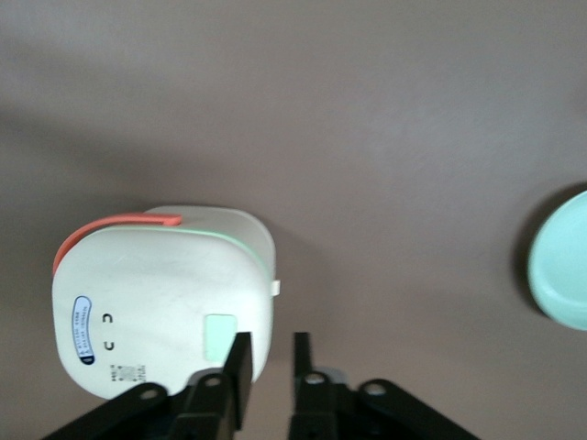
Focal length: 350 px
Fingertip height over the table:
32 centimeters
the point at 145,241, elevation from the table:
17 centimeters
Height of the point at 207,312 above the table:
18 centimeters
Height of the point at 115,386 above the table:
18 centimeters
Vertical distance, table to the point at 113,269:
18 centimeters
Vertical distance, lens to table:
46 centimeters
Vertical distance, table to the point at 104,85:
0 centimeters
